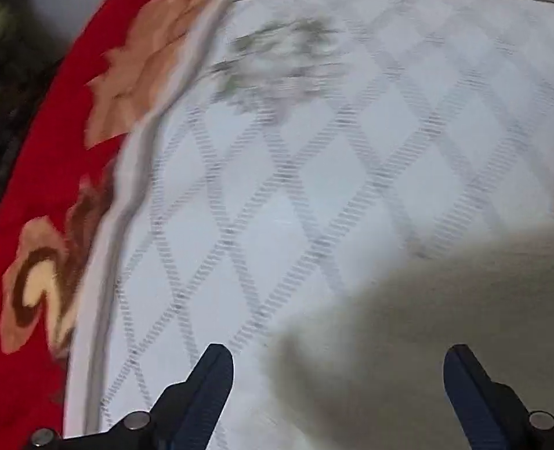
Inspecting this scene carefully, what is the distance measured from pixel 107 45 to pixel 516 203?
1.684ft

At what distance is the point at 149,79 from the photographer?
13.87 inches

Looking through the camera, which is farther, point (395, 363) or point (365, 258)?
point (365, 258)

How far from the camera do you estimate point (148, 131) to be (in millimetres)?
310

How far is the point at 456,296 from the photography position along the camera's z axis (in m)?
0.18

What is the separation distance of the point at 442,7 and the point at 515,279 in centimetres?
25.7

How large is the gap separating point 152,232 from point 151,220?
0.037 feet

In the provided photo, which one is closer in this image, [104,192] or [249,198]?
[249,198]

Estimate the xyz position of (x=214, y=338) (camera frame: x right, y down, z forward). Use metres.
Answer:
(-0.043, 0.073, 0.223)

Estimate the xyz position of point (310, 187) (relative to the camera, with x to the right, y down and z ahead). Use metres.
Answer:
(0.022, -0.025, 0.235)

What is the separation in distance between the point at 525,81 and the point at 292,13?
0.752ft

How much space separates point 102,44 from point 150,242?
0.35m

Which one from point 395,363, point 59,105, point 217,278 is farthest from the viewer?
point 59,105

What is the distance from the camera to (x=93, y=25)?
1.540 ft

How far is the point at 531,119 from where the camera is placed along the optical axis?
0.19 metres

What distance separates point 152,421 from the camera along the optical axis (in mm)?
75

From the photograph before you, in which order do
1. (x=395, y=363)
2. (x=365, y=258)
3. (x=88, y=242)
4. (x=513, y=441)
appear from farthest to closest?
(x=88, y=242)
(x=365, y=258)
(x=395, y=363)
(x=513, y=441)

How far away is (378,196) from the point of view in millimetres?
217

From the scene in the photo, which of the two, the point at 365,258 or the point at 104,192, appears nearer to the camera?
the point at 365,258

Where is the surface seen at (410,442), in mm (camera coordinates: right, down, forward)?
(68, 117, 156)

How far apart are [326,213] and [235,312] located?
0.283ft

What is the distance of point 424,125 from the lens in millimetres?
224

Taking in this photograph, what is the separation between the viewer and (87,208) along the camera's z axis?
308mm
